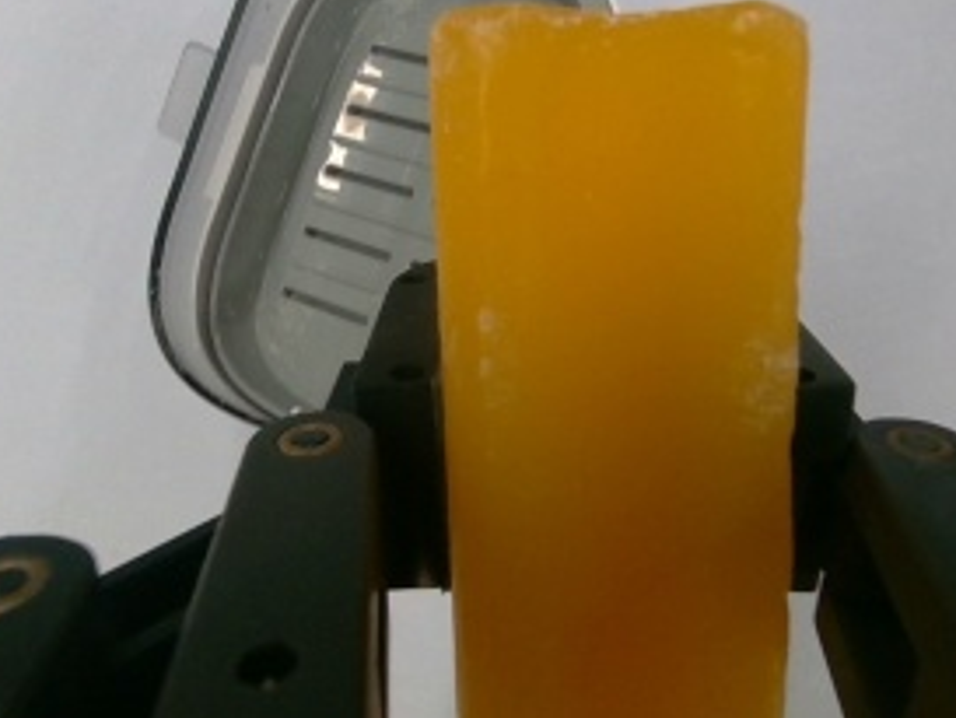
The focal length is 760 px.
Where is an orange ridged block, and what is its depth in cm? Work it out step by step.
Position in the image: (621, 120)
Endpoints: (446, 383), (793, 383)
Apparent size = 793 - 446 = 347 px
True size ≈ 3.4 cm
Depth = focal length × true size / apparent size = 760 × 3.4 / 347 = 7.4 cm
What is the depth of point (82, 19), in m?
0.23
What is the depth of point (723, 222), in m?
0.07
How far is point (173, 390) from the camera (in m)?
0.22
